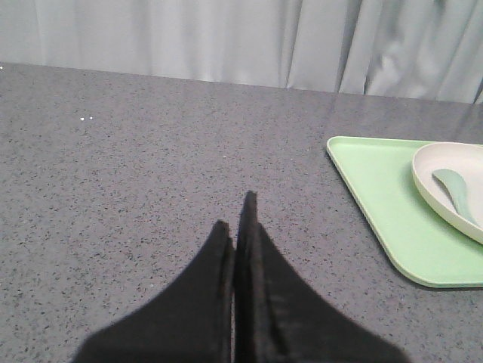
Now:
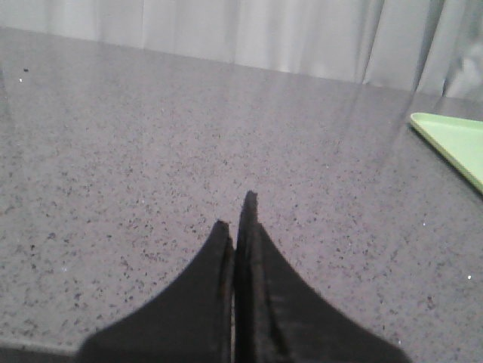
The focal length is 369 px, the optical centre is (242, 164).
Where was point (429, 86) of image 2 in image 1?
[350, 86]
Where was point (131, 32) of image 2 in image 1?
[28, 49]
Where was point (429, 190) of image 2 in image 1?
[336, 253]
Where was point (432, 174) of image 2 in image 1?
[341, 225]
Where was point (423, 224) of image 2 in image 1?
hidden
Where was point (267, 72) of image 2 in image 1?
[187, 84]
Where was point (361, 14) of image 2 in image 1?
[280, 19]
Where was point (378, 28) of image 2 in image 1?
[297, 33]
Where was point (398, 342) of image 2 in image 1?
out of view
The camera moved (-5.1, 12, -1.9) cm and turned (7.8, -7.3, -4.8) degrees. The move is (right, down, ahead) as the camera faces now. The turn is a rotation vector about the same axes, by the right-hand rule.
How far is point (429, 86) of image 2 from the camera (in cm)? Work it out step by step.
In image 1: (350, 86)
Lens distortion: small
Without the rotation = (350, 86) rotated by (-7.8, 7.3, 4.8) degrees = (405, 146)
Parallax in y = 146 - 86 = 60 px
Pixels from centre = 146 - 164 = -18 px
Depth = (focal length × move down - pixels from centre × move ahead) / parallax = (369 × 12 - (-18) × (-1.9)) / 60 = (4428 - 34.2) / 60 = 4393.8 / 60 = 73.2 cm
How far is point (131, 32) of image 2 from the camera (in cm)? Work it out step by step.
In image 1: (28, 49)
Lens distortion: small
Without the rotation = (28, 49) rotated by (-7.8, 7.3, 4.8) degrees = (100, 93)
Parallax in y = 93 - 32 = 61 px
Pixels from centre = 93 - 164 = -71 px
Depth = (focal length × move down - pixels from centre × move ahead) / parallax = (369 × 12 - (-71) × (-1.9)) / 61 = (4428 - 134.9) / 61 = 4293.1 / 61 = 70.4 cm
